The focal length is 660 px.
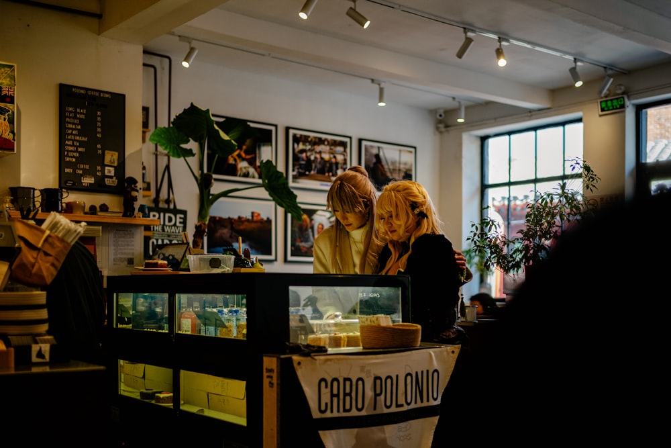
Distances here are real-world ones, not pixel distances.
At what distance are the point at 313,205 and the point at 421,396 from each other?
6194mm

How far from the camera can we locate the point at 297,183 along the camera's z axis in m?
8.67

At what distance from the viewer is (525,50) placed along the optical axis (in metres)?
7.50

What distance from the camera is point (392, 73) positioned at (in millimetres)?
7613

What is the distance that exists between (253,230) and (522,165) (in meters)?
4.22

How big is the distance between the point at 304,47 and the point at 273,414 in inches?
201

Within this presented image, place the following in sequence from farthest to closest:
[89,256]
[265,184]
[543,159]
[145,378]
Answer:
[543,159], [265,184], [145,378], [89,256]

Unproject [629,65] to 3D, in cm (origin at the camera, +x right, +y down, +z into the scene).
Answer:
(358, -193, 803)

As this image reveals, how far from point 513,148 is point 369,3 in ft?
14.9

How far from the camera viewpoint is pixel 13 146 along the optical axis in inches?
178

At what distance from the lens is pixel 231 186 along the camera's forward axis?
802 cm

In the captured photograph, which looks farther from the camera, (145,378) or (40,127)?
(40,127)

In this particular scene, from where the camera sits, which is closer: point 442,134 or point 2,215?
point 2,215

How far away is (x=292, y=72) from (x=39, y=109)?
3.98 metres

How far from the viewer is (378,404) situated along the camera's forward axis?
257cm

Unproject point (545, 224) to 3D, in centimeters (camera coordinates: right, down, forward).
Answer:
(237, 1, 743)

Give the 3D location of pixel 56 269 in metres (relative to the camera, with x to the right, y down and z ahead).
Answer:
(-0.99, 0.16, 2.34)

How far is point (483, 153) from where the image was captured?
34.1 feet

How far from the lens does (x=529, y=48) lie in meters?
7.46

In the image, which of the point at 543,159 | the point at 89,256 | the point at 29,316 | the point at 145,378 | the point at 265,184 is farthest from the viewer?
the point at 543,159

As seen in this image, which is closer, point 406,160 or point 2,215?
point 2,215

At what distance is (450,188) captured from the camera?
10234 millimetres

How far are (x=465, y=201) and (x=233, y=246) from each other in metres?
3.88
